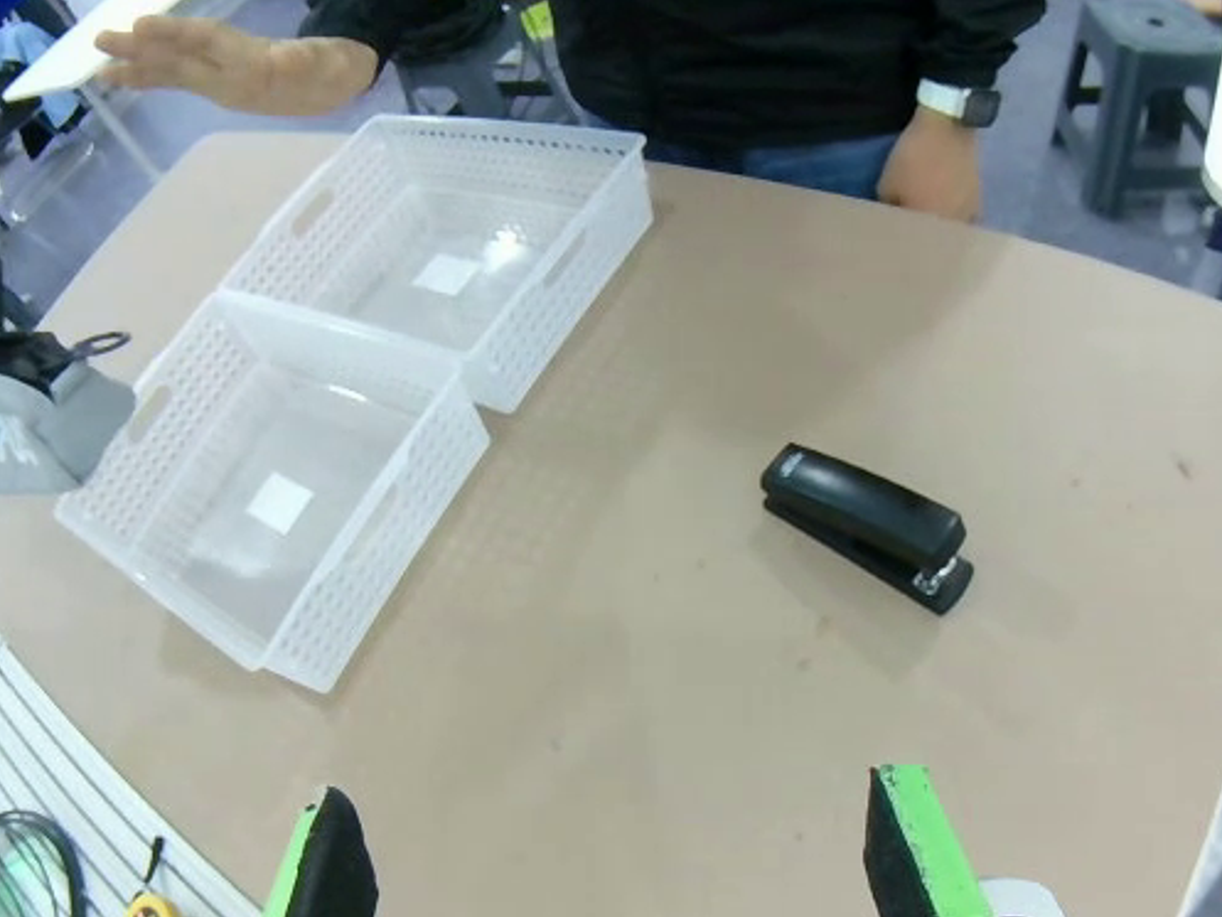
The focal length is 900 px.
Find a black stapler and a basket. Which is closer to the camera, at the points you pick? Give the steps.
Black stapler: pixel (881, 524), depth: about 42.2 cm
Basket: pixel (461, 234), depth: about 65.6 cm
Comparison: 42.2 < 65.6
Closer to the camera: black stapler
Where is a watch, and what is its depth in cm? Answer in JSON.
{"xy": [974, 106], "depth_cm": 56.0}
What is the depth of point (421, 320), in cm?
62.1
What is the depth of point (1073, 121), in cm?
170.4
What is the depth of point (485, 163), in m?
0.65
